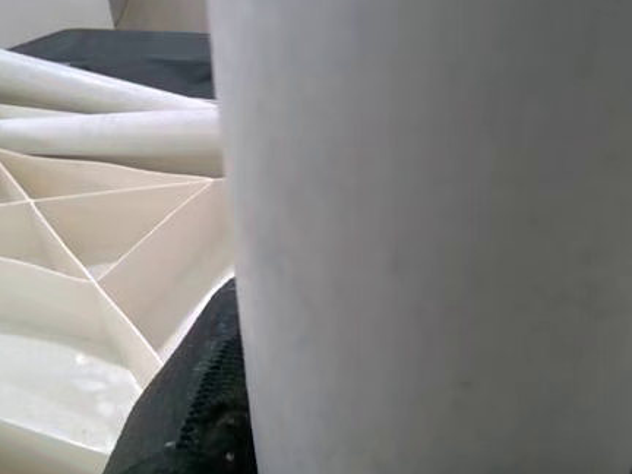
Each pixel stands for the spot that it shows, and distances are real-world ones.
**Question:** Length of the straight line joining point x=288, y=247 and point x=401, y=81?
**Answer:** They're about 0.019 metres apart.

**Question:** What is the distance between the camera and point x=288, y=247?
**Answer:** Point x=288, y=247 sits about 0.055 metres away.

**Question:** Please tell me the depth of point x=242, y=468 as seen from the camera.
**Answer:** It's roughly 0.060 metres from the lens.

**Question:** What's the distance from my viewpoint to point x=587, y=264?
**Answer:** Approximately 0.048 metres.

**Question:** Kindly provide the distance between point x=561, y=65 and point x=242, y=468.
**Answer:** They're about 0.047 metres apart.

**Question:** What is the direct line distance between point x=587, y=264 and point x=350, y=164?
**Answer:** That's roughly 0.021 metres.

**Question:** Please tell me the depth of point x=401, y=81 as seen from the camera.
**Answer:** That's 0.045 metres.

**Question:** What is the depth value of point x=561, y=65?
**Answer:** 0.042 metres from the camera.

